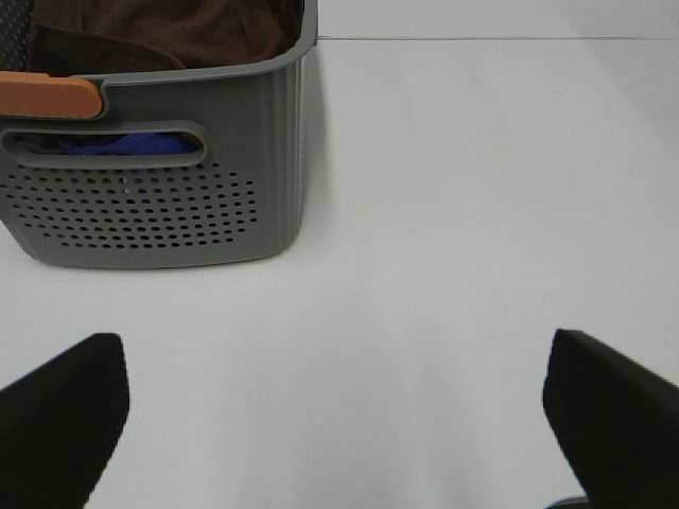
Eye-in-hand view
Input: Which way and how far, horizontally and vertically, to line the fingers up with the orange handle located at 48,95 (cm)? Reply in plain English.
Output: Getting the TCP in line with the orange handle located at 48,95 takes 15.5 cm left and 3.9 cm up.
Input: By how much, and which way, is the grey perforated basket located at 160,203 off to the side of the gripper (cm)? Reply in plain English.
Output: In the left-right direction, the grey perforated basket located at 160,203 is displaced from the claw by 12.1 cm left.
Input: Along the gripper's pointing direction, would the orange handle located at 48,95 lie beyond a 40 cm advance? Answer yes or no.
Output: No
